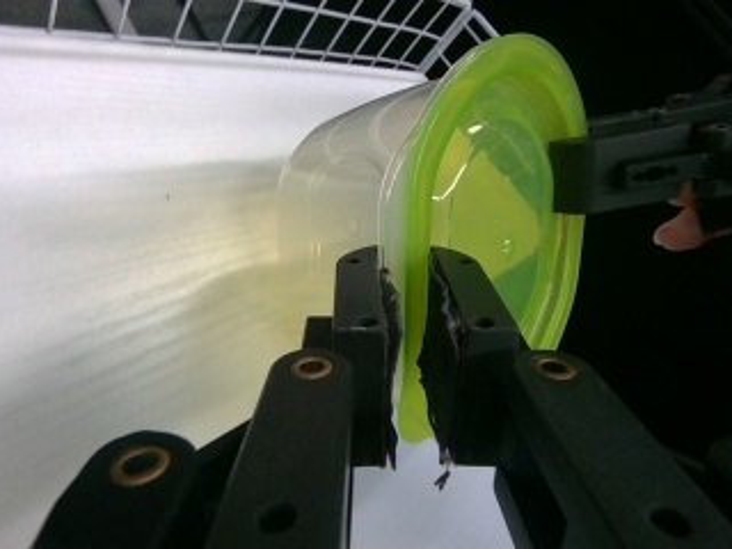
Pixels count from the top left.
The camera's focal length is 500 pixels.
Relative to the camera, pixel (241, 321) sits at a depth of 170 millimeters.
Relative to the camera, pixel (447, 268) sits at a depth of 95 millimeters.
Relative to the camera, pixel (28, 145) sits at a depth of 148 millimeters.
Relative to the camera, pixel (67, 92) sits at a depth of 165 millimeters.
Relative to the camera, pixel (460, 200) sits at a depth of 154 millimeters.
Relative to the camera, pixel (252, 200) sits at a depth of 198 millimeters.
